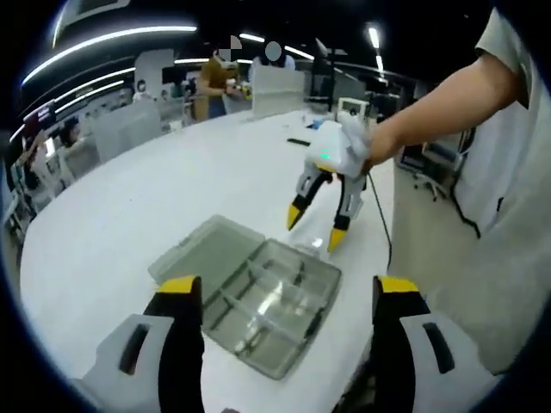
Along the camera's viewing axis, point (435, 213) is 1679 mm out.
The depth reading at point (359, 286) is 246 mm.
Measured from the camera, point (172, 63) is 2575 mm away.
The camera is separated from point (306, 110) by 1543 mm.
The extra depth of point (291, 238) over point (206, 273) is 84 mm.
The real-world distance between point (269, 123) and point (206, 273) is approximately 965 mm.
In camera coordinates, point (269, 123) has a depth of 1023 mm.
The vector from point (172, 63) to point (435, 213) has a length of 5396 mm.
